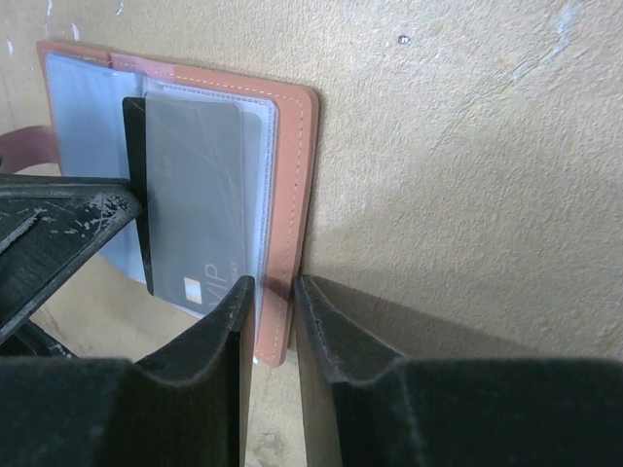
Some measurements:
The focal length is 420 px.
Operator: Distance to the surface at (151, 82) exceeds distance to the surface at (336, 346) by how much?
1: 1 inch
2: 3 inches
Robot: 2: 3 inches
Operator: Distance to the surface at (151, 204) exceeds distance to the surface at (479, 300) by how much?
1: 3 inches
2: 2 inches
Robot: 2: 2 inches
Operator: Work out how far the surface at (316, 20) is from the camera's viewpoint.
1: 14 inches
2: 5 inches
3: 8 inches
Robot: 2: 5 inches
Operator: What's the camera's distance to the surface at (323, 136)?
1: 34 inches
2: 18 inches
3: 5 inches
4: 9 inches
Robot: 3: 5 inches
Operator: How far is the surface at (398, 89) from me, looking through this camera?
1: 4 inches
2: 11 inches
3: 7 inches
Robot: 1: 4 inches
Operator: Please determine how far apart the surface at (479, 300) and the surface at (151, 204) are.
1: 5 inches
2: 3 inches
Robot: 1: 5 inches
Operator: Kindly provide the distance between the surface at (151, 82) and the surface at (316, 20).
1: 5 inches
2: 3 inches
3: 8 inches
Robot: 2: 3 inches
